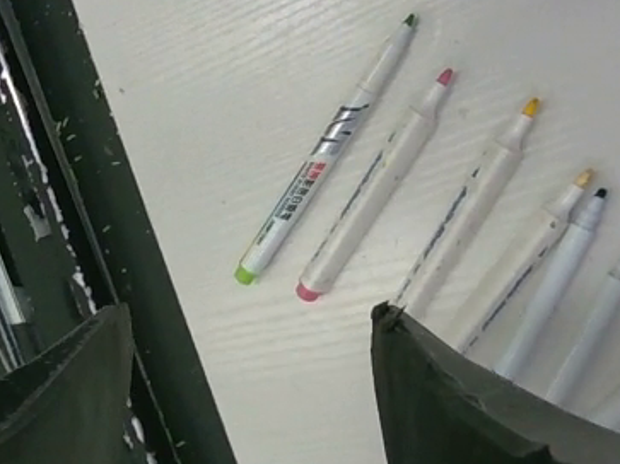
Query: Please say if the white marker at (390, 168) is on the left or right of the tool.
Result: Right.
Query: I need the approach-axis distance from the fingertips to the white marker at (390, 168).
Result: The white marker at (390, 168): 10.6 cm.
